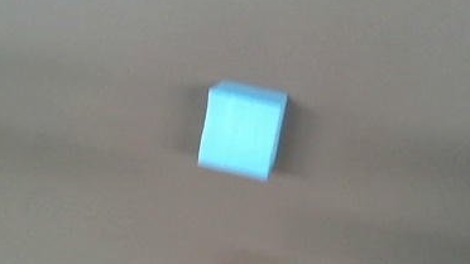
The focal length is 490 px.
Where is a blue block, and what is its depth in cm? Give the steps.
Pixel: (245, 114)
Edges: (205, 122), (278, 137)
Apparent size = √((278 - 205)² + (137 - 122)²) = 75 px
Physical size ≈ 6.0 cm
Distance = focal length × physical size / apparent size = 490 × 6.0 / 75 = 39.2 cm
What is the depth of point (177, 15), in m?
0.442
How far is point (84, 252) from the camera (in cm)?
51.6
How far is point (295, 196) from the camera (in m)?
0.458
